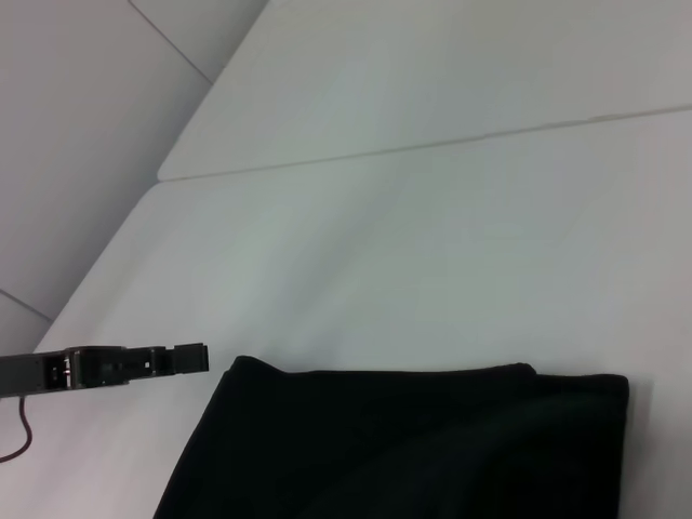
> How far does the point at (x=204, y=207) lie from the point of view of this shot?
Around 0.684 meters.
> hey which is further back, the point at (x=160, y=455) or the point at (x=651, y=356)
The point at (x=160, y=455).
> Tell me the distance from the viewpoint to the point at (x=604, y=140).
Around 0.385 meters.
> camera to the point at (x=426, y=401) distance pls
Around 0.348 meters.
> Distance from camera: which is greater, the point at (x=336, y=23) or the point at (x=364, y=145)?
The point at (x=336, y=23).
